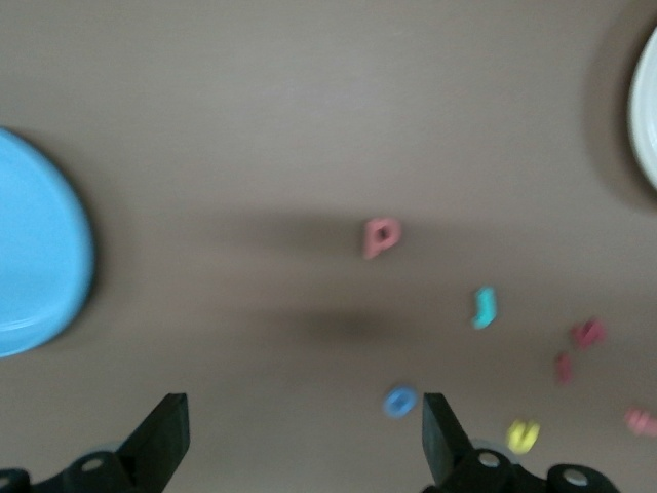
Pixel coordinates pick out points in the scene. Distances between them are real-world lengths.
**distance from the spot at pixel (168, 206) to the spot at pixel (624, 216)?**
39.0 centimetres

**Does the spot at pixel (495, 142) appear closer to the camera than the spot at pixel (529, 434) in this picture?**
yes

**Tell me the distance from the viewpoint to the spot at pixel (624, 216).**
34.1 centimetres

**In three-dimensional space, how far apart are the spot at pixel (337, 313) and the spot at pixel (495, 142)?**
19.8 centimetres

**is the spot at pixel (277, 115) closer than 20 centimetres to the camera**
no

